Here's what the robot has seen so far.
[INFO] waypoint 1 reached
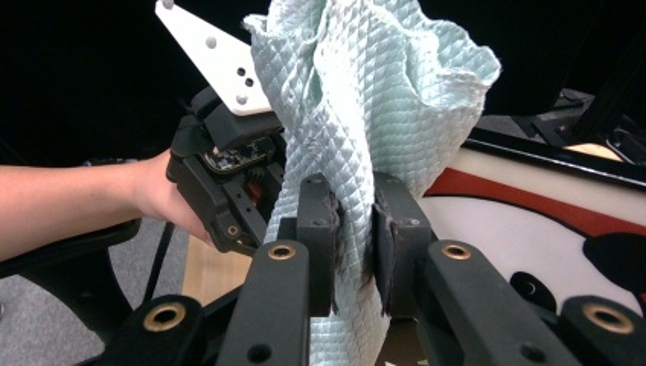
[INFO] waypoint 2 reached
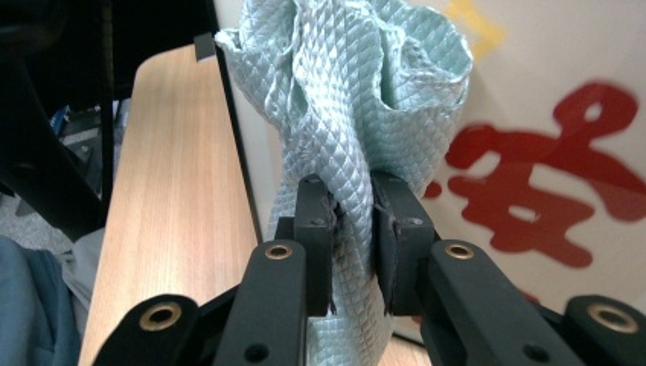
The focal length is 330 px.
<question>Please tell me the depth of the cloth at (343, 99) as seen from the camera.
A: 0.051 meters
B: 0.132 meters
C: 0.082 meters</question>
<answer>C: 0.082 meters</answer>
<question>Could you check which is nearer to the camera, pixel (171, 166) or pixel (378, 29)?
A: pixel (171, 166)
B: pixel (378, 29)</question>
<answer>B: pixel (378, 29)</answer>
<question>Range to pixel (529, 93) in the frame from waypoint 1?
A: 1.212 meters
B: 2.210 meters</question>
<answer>A: 1.212 meters</answer>
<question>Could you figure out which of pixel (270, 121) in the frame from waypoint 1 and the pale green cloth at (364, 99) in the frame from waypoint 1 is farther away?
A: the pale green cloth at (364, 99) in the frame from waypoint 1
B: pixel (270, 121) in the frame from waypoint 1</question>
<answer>B: pixel (270, 121) in the frame from waypoint 1</answer>
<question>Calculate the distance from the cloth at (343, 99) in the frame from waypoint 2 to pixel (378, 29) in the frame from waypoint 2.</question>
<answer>0.018 meters.</answer>
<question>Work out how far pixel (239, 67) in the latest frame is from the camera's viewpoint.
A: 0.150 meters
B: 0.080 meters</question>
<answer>B: 0.080 meters</answer>
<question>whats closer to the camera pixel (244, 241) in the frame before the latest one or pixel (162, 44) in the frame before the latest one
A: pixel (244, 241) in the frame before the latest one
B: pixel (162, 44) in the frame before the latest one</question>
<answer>A: pixel (244, 241) in the frame before the latest one</answer>
